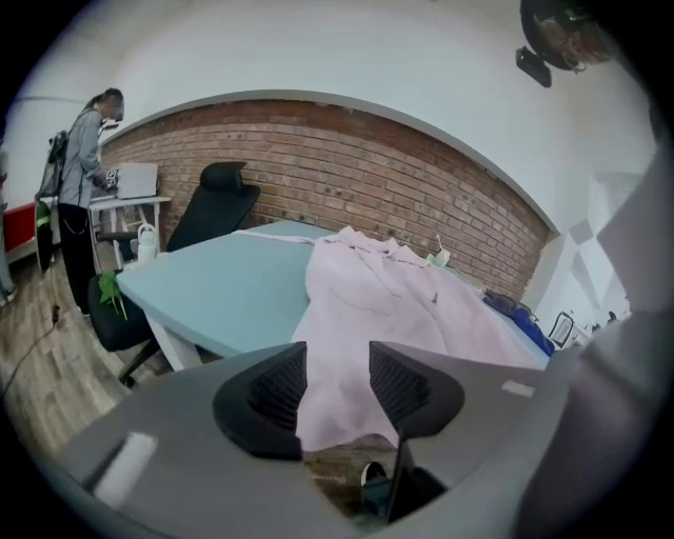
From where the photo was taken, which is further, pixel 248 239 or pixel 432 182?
pixel 432 182

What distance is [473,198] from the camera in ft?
2.452

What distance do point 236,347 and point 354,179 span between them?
34.03 inches

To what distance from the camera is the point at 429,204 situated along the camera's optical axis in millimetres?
789

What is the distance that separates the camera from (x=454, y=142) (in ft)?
1.899

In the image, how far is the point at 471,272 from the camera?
2.982 feet

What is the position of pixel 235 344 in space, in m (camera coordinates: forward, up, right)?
(0.124, -0.072, -0.093)

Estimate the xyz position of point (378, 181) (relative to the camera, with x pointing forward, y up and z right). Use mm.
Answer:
(768, 457, 227)

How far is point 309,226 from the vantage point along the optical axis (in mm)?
798

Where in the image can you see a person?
(79, 180)

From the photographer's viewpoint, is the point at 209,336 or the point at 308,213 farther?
the point at 308,213

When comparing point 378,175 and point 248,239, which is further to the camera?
point 378,175

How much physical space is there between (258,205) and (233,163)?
0.887 ft

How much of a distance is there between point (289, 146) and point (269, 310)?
0.904 meters

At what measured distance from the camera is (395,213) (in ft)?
2.690

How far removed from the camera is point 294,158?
742 mm

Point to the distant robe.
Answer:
(390,306)

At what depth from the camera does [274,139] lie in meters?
0.704

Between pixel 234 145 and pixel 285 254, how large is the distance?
92.1 centimetres
